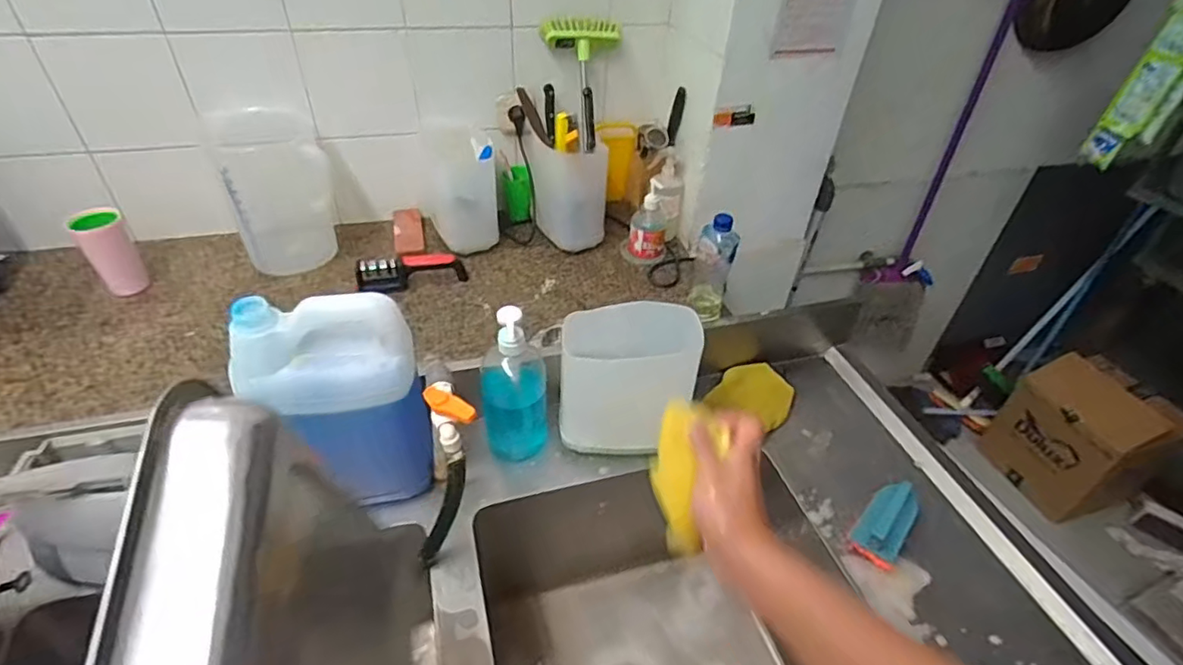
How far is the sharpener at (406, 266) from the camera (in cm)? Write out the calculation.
Edge pixels: (355, 278), (465, 267)
True size across the view: about 21.3 cm
Apparent size = sqrt((465 - 355)^2 + (278 - 267)^2) = 111 px
Focal length: about 580 px
Depth = focal length * true size / apparent size = 580 * 21.3 / 111 = 111.3 cm
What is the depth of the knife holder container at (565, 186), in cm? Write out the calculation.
Edge pixels: (525, 136), (594, 247)
True size across the view: about 28.1 cm
Apparent size = sqrt((594 - 525)^2 + (247 - 136)^2) = 131 px
Depth = focal length * true size / apparent size = 580 * 28.1 / 131 = 124.4 cm
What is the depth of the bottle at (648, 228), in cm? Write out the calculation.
Edge pixels: (653, 191), (644, 264)
True size across the view: about 15.1 cm
Apparent size = sqrt((653 - 644)^2 + (264 - 191)^2) = 74 px
Depth = focal length * true size / apparent size = 580 * 15.1 / 74 = 118.4 cm
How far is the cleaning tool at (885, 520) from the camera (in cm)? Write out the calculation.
Edge pixels: (908, 481), (868, 560)
True size across the view: about 11.9 cm
Apparent size = sqrt((908 - 868)^2 + (560 - 481)^2) = 89 px
Depth = focal length * true size / apparent size = 580 * 11.9 / 89 = 77.6 cm
